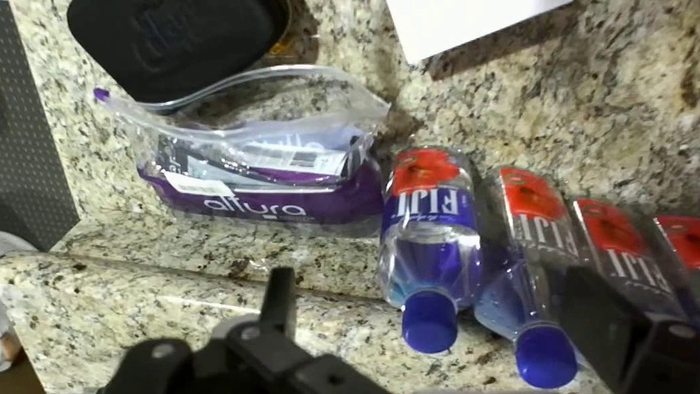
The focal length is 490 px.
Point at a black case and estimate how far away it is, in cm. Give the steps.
Pixel: (175, 42)
Endpoints: (83, 49), (270, 49)
Size in the image = 270 - 83 = 187 px
Physical size ≈ 13.0 cm
Depth = focal length * physical size / size in the image = 490 * 13.0 / 187 = 34.1 cm
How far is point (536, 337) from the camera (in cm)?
26.5
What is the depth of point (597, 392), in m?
0.37
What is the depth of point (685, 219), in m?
0.38
